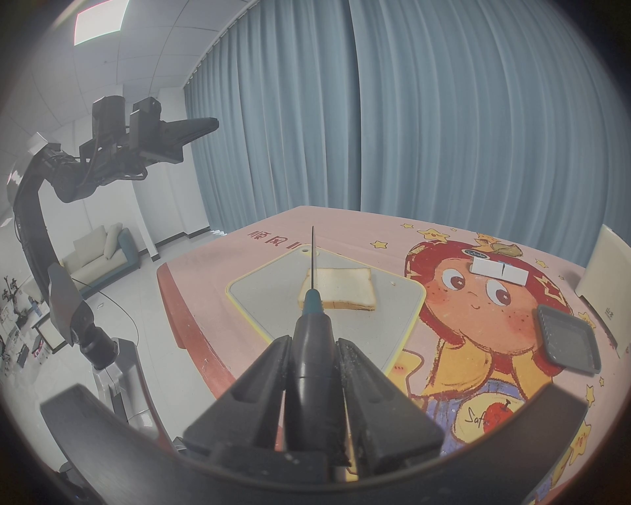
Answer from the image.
1. Work out how far pixel [363, 203] is from the camera's viewpoint. I need it in mm. No need to be exact.
~1030 mm
2. Work out how far the slice seen at [341, 290] is from pixel [363, 203]. I need it in mm. No need to be exact.
~924 mm
3. How far into the scene is pixel [425, 287], counting from the camera in mm? No need to be exact.
~227 mm
4. Is pixel [435, 389] further away from the camera than the slice seen at [341, 290]?
no
